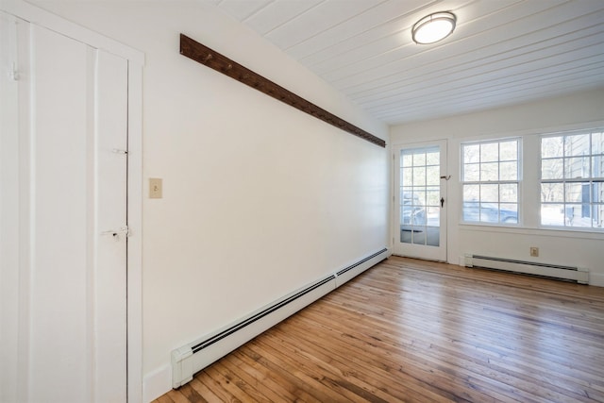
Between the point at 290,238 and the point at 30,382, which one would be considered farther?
the point at 290,238

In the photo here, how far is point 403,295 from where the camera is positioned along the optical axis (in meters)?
2.95

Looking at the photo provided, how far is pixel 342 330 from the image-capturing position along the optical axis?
87.0 inches

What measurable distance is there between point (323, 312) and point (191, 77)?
239 cm

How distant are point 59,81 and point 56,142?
285 mm

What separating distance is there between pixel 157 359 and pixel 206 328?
0.32 metres

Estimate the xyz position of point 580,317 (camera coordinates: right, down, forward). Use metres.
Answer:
(2.76, 1.15, 2.41)

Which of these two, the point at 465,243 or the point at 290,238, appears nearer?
the point at 290,238

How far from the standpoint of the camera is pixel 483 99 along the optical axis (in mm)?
3482

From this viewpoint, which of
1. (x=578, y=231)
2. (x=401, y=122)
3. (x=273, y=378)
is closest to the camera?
(x=273, y=378)

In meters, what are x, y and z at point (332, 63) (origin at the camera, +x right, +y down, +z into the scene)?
(0.32, -1.44, 2.54)

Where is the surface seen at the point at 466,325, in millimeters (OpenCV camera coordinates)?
(1540, 1156, 2281)

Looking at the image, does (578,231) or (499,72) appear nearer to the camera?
(499,72)

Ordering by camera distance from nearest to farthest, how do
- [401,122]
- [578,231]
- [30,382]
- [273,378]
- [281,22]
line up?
1. [30,382]
2. [273,378]
3. [281,22]
4. [578,231]
5. [401,122]

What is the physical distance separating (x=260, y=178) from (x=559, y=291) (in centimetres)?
399

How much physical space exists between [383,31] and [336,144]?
4.42 feet

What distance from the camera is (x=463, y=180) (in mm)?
4238

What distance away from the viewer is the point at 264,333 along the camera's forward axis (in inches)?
84.7

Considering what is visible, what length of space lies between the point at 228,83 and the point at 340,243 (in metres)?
2.31

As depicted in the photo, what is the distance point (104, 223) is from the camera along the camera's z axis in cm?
127

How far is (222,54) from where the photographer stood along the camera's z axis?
1806 millimetres

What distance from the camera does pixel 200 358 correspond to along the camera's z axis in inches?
65.4

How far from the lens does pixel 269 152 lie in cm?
220
